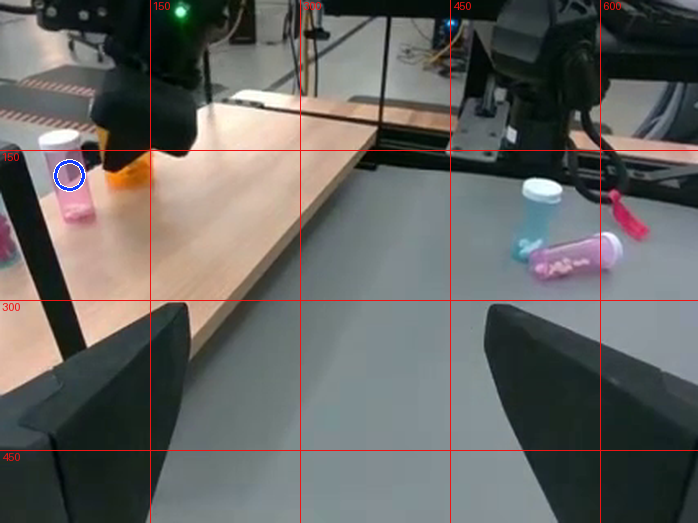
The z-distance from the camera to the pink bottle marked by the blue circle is 0.362 meters.
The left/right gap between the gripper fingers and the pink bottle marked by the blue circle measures 0.164 meters to the left.
